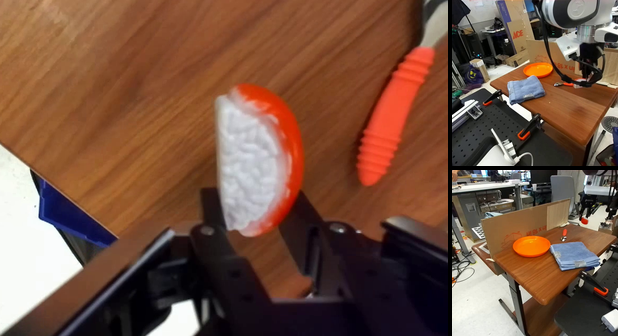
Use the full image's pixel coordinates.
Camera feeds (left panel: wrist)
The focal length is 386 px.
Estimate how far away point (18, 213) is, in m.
1.06
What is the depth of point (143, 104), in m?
0.22
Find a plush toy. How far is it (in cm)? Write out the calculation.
Pixel: (248, 163)
Endpoints: (257, 86), (262, 233)
Apparent size = sqrt((262 - 257)^2 + (233 - 86)^2) = 147 px
True size ≈ 5.6 cm
Distance = focal length * true size / apparent size = 386 * 5.6 / 147 = 14.7 cm
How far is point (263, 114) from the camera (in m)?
0.13
